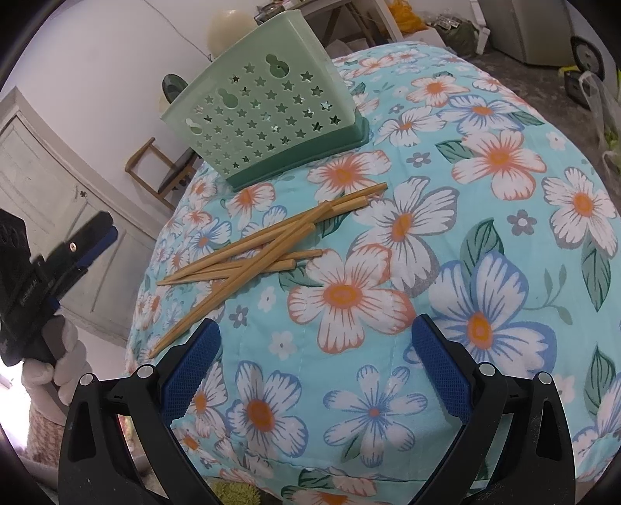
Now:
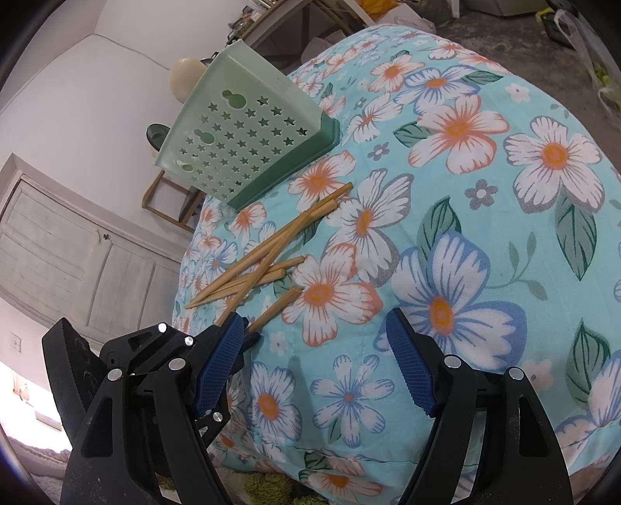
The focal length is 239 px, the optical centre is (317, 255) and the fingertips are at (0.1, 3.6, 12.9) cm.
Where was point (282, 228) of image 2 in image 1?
[296, 215]
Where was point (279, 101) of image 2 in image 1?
[322, 81]
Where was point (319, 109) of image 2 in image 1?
[353, 104]
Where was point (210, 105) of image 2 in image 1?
[247, 65]
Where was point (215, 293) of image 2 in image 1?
[199, 274]
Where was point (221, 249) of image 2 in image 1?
[210, 226]
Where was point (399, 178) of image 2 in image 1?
[443, 190]
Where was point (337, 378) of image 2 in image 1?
[362, 391]
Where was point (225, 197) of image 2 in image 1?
[226, 172]
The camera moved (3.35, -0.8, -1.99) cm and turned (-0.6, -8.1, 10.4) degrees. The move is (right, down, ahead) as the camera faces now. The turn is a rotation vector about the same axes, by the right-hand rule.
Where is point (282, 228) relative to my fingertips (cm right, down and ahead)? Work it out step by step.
Same point in image 1: (296, 215)
Lens distortion: small
Without the rotation = (296, 215) rotated by (0.6, 8.1, -10.4) degrees = (323, 214)
Shift in x = 323 - 282 = 41 px
Pixels from centre = 323 - 317 = 6 px
Depth = (focal length × move right - pixels from centre × move ahead) / shift = (239 × 3.35 - 6 × (-1.99)) / 41 = (800.65 - (-11.94)) / 41 = 812.59 / 41 = 19.8 cm
Right of the camera = (x - centre x) × depth / focal length = (282 - 317) × 19.8 / 239 = -2.9 cm
Down from the camera = (y - centre y) × depth / focal length = (228 - 255) × 19.8 / 239 = -2.2 cm
Offset = (right, down, depth) - fingertips = (-2.9, -2.2, 19.8) - (0.1, 3.6, 12.9) = (-3.0, -5.8, 6.9) cm
Between the fingers? no
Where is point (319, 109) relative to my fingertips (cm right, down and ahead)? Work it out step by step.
Same point in image 1: (353, 104)
Lens distortion: significant, but it mostly cancels in the depth
Without the rotation = (353, 104) rotated by (0.6, 8.1, -10.4) degrees = (359, 90)
Shift in x = 359 - 319 = 40 px
Pixels from centre = 359 - 317 = 42 px
Depth = (focal length × move right - pixels from centre × move ahead) / shift = (239 × 3.35 - 42 × (-1.99)) / 40 = (800.65 - (-83.58)) / 40 = 884.23 / 40 = 22.1 cm
Right of the camera ≈ 0.2 cm
Down from the camera ≈ -15.5 cm
Offset = (right, down, depth) - fingertips = (0.2, -15.5, 22.1) - (0.1, 3.6, 12.9) = (0.1, -19.1, 9.2) cm
Between the fingers? no
